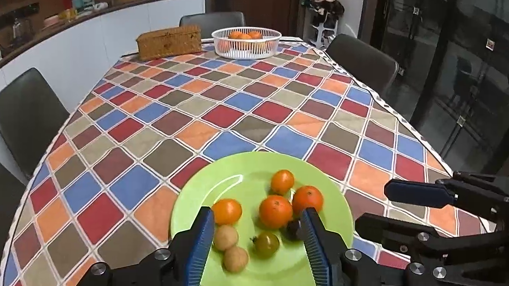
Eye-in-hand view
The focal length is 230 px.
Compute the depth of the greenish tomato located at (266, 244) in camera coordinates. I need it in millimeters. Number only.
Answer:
223
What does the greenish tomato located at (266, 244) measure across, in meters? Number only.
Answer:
0.029
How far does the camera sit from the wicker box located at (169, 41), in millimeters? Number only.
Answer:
723
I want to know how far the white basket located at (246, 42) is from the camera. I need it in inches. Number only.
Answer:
26.5
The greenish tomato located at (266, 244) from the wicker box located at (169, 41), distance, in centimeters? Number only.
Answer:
80.0
